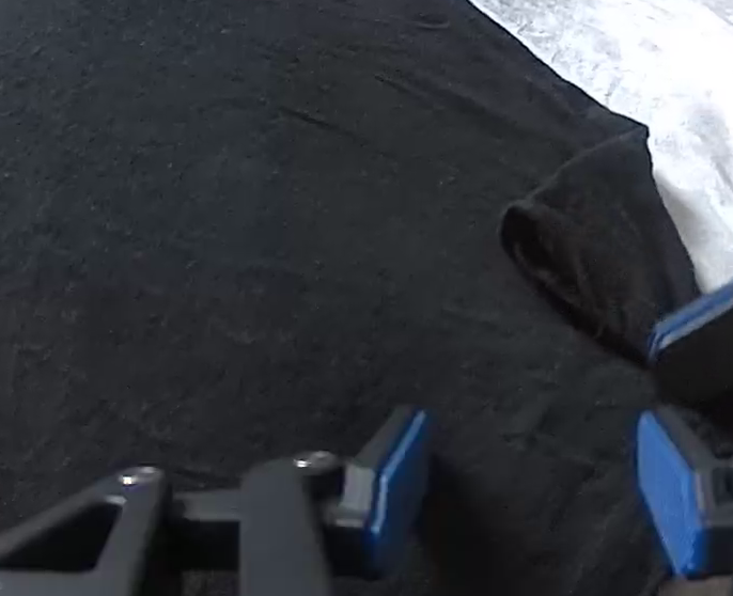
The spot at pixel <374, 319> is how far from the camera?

From the lens, the spot at pixel <374, 319> is about 18.7 cm away.

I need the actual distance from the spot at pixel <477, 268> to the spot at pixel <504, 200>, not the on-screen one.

From the spot at pixel <477, 268> to the spot at pixel <504, 200> it is 3.4 cm.

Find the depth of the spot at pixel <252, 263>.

The distance between the lens and the spot at pixel <252, 263> is 18.3 cm.

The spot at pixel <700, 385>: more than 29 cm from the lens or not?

no

